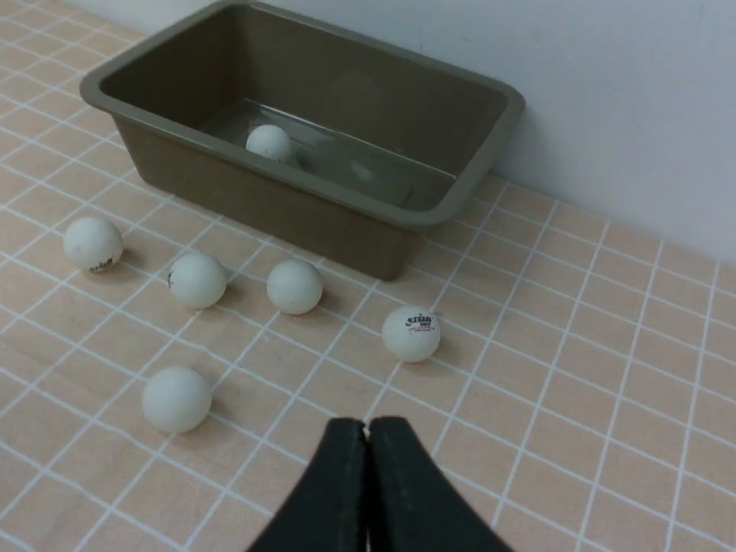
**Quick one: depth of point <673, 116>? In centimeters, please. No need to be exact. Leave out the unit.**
57

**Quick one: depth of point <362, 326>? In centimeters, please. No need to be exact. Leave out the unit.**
50

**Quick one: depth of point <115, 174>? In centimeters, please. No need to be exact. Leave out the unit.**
59

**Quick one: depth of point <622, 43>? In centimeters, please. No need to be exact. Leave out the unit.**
55

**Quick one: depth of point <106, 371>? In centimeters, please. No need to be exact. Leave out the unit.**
44

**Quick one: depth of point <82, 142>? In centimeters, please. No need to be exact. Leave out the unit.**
62

